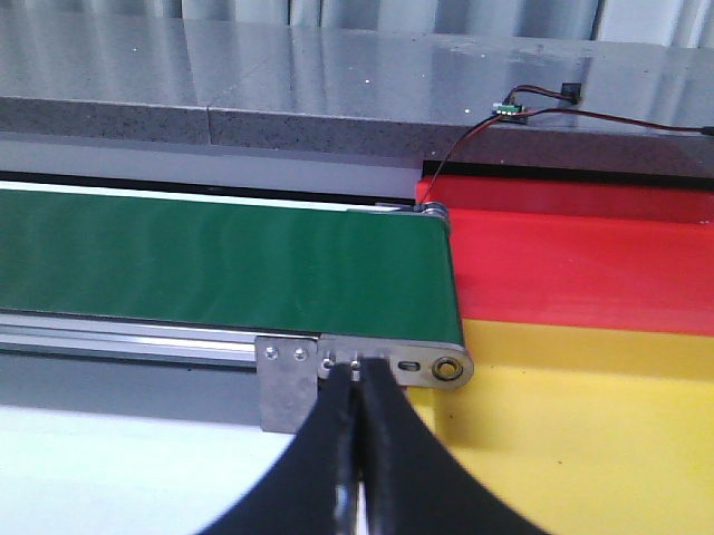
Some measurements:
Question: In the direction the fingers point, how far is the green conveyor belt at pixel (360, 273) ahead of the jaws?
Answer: 221 mm

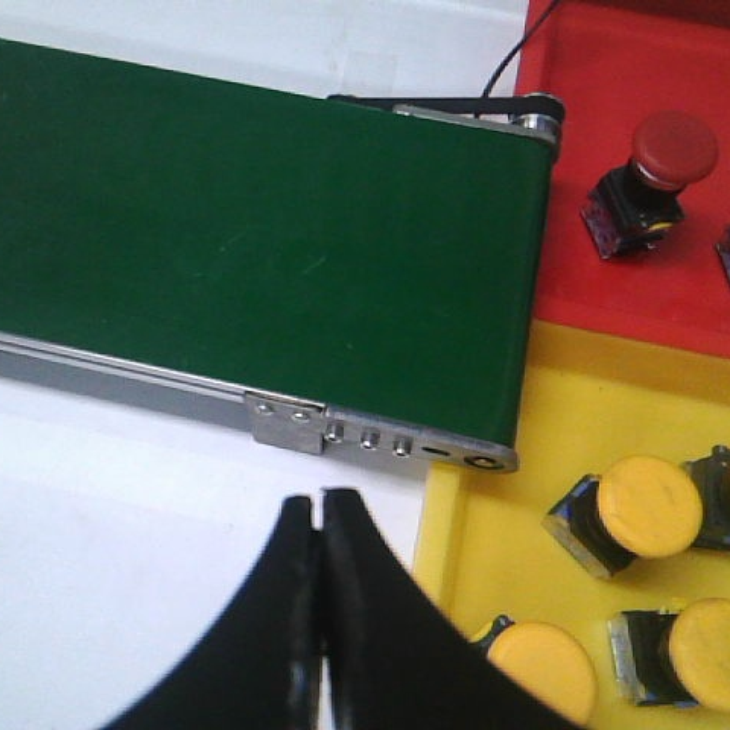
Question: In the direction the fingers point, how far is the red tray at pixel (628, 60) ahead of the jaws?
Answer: 388 mm

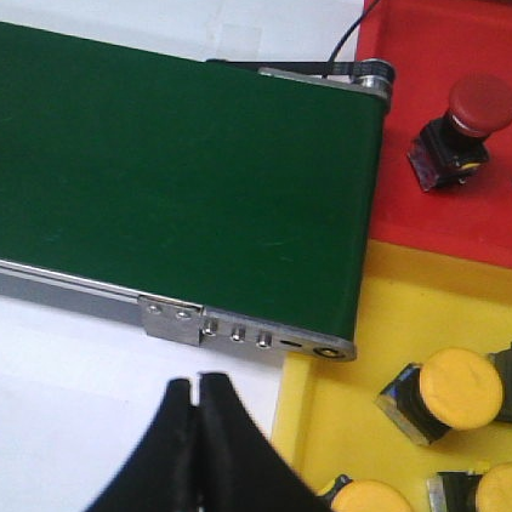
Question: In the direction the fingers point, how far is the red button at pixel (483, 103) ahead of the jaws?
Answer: 251 mm

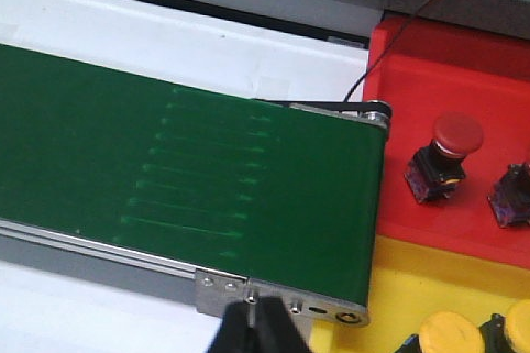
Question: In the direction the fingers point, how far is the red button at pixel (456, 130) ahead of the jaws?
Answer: 303 mm

